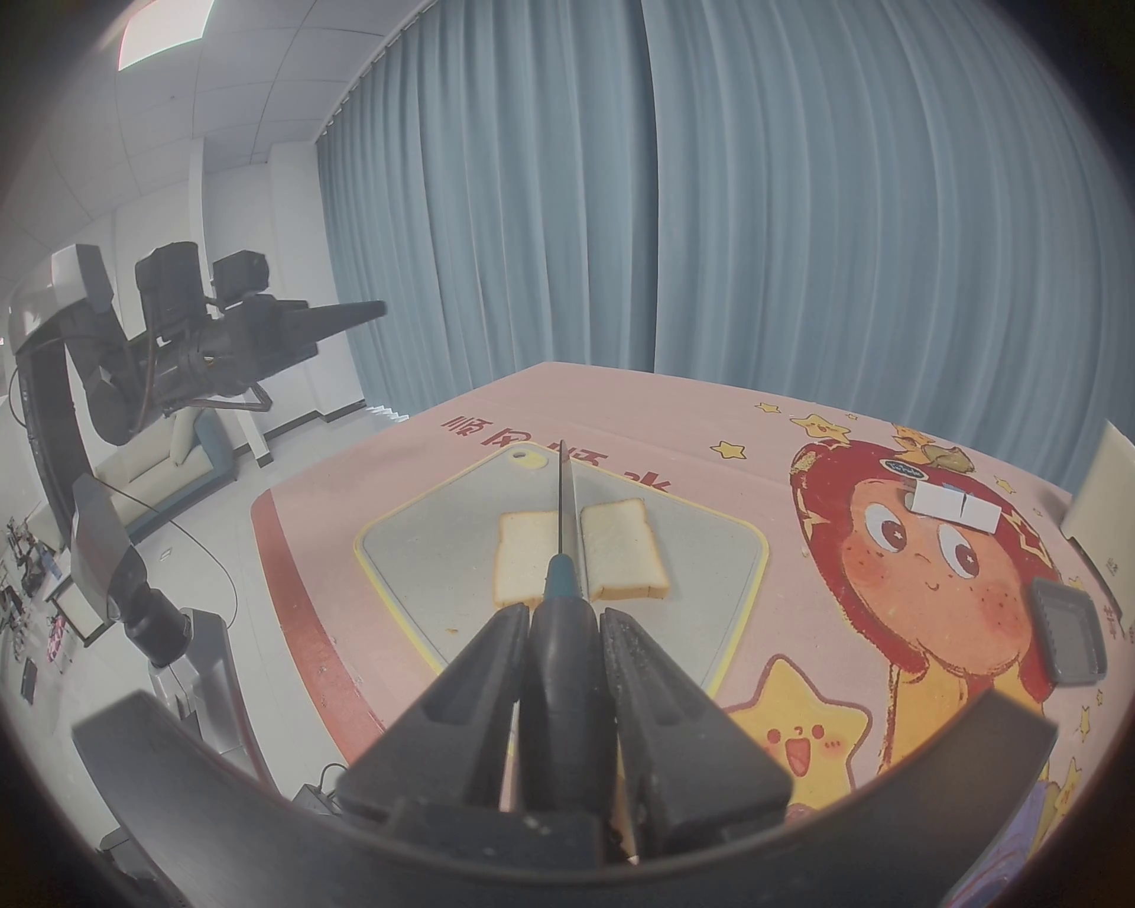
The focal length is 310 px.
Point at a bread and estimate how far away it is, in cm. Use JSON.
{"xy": [620, 550], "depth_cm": 18.3}
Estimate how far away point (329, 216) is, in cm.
183.5
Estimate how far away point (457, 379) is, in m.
1.759
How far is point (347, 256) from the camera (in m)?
1.900
